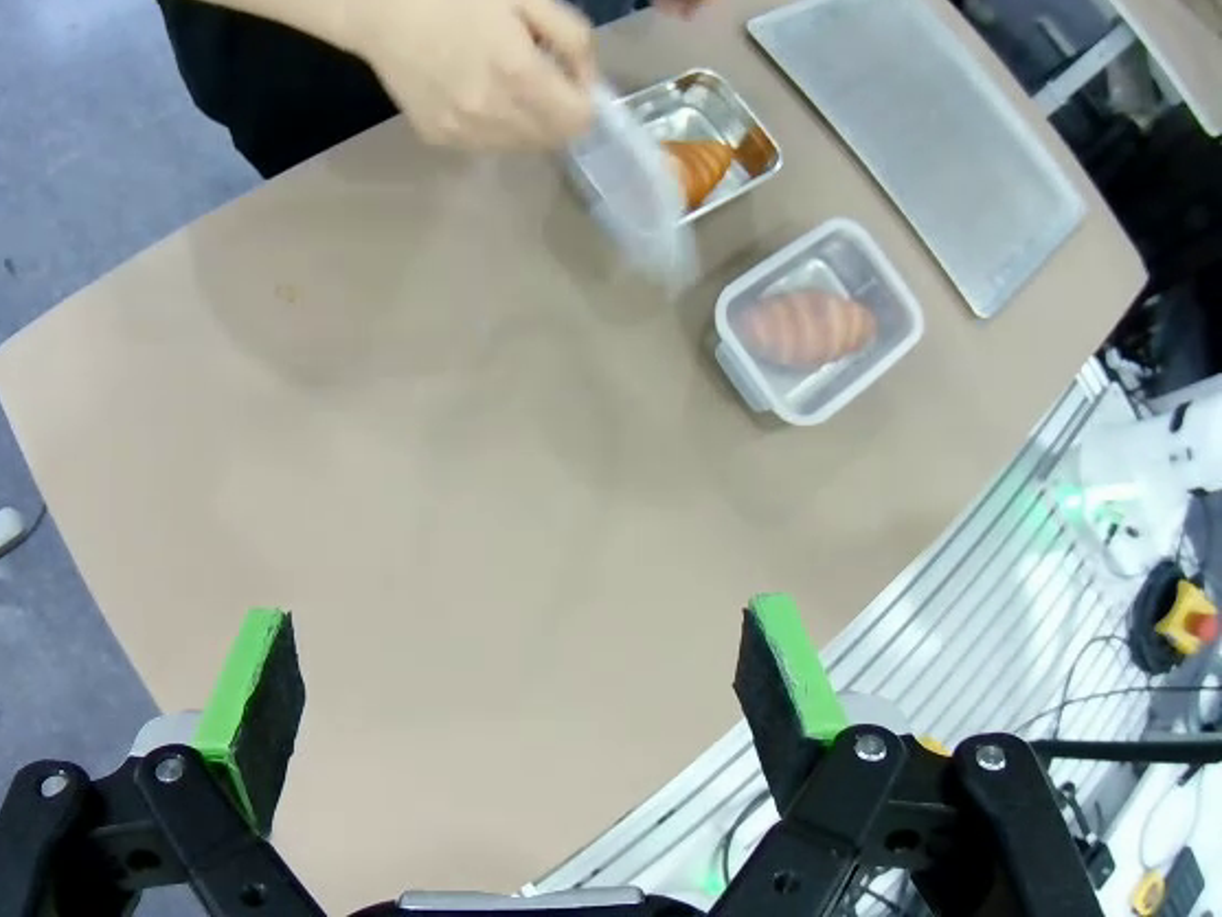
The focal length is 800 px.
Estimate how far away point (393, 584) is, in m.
0.580
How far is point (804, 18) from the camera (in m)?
0.812
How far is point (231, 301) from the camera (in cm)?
61.6
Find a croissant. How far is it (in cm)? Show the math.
Position in the image: (799, 330)
Edges: (807, 290), (807, 367)
Size in the image = 367 - 290 = 77 px
Real size ~ 6.8 cm
Distance = focal length * real size / size in the image = 800 * 6.8 / 77 = 70.6 cm
